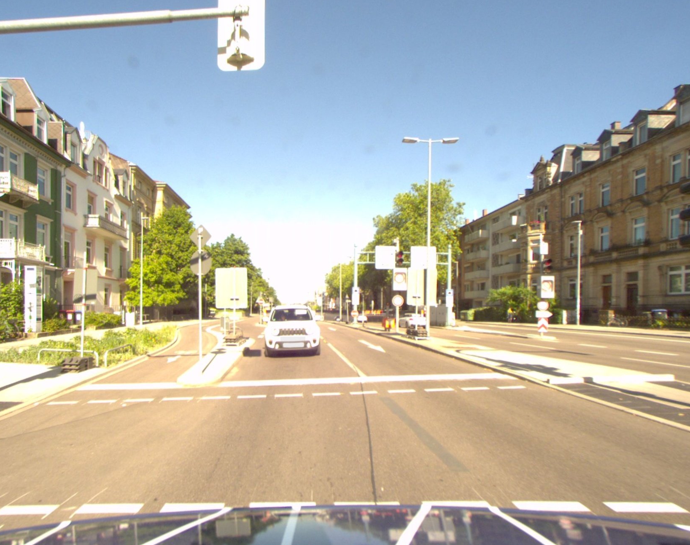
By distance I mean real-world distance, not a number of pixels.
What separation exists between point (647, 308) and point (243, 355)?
32.9 metres

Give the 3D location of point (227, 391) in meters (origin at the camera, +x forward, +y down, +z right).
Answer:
(7.58, 2.49, -2.50)

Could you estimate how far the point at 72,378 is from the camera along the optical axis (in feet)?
26.8

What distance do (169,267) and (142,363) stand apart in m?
28.7

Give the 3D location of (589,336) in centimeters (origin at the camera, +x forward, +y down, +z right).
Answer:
(2552, 410, 1478)

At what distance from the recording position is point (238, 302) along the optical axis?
15223mm

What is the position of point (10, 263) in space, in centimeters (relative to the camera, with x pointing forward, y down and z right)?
(1949, -59, -1888)

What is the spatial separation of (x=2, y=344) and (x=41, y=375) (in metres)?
8.52

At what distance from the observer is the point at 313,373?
31.1 feet

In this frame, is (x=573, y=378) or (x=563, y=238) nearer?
(x=573, y=378)

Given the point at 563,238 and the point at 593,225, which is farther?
the point at 563,238

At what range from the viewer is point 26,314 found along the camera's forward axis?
54.5ft

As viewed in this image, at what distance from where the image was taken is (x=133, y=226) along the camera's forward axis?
38.7m

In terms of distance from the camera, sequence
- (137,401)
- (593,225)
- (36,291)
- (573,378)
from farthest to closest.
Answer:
(593,225), (36,291), (573,378), (137,401)

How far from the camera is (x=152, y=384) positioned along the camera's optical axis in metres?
8.14

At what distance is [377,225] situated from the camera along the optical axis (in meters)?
65.1

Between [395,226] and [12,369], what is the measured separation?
54851mm

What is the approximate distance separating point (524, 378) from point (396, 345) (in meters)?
7.89

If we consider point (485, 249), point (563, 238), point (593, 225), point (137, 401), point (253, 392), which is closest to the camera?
point (137, 401)

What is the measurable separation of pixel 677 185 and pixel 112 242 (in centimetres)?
4512

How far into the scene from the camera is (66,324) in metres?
19.5

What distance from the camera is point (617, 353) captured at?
15748mm

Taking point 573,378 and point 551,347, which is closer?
point 573,378
